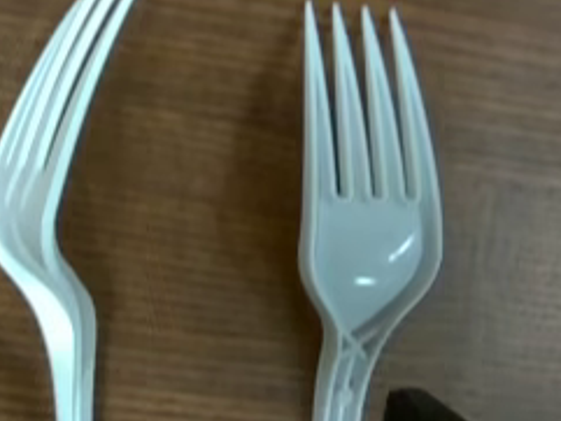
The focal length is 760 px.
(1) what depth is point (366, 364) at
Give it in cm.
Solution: 15.4 centimeters.
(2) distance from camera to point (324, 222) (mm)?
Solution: Point (324, 222) sits about 141 millimeters away.
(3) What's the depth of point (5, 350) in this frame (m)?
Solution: Looks like 0.130 meters.
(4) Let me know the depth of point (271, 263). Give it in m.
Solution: That's 0.149 meters.
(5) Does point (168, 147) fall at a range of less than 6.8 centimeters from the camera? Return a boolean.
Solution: false
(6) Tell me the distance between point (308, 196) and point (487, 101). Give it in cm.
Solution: It's about 5.0 centimeters.
